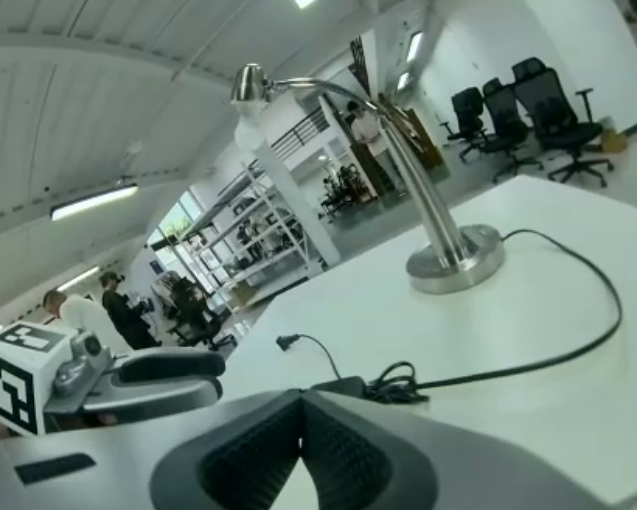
The switch located at (348,387) has a depth from the camera of 203 mm.
The surface at (364,335) appears at a camera distance of 331 mm.
The direct distance between the switch located at (348,387) and the surface at (364,335) works out to 134 mm.
In this image, the depth of the surface at (452,325) is roughly 246 mm.
The picture puts the surface at (143,122) at a depth of 2144 mm.
